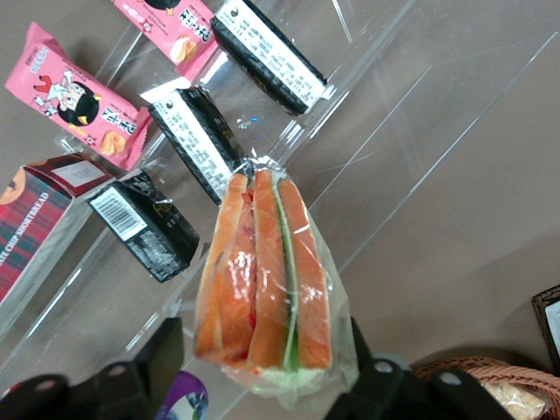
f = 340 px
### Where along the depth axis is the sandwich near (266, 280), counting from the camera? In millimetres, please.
~129 millimetres.

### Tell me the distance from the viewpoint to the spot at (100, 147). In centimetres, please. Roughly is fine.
~28 centimetres.

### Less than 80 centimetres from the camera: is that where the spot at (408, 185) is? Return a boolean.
True

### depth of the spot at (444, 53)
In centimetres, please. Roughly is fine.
~33 centimetres.

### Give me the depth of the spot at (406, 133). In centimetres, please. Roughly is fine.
~35 centimetres.

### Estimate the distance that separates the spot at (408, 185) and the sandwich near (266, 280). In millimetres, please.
~281 millimetres.

